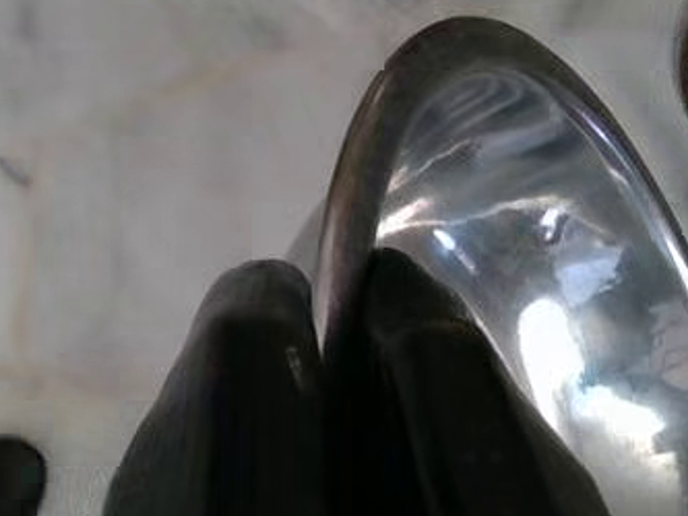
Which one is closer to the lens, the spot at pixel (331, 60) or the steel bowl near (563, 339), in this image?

The steel bowl near (563, 339) is nearer.

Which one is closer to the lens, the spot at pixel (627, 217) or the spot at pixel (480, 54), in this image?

The spot at pixel (480, 54) is nearer.

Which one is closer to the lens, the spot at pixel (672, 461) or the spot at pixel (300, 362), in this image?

The spot at pixel (300, 362) is nearer.

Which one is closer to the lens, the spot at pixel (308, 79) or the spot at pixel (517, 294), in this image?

The spot at pixel (517, 294) is nearer.

